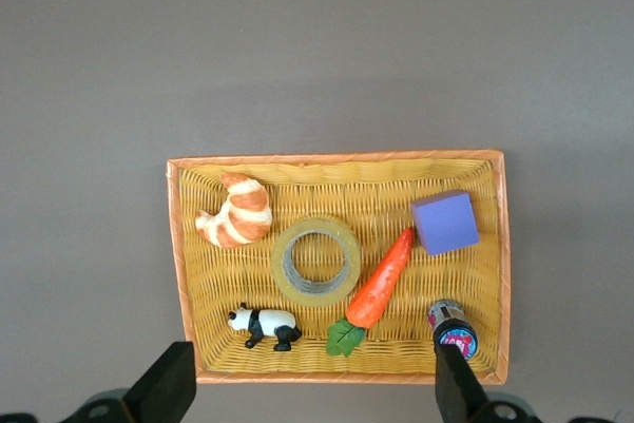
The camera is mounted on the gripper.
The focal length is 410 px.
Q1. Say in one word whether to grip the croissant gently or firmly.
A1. Gently

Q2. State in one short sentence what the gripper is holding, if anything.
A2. The gripper isn't holding anything between its fingers.

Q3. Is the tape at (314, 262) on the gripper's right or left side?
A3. left

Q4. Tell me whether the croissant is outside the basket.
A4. No, it's inside.

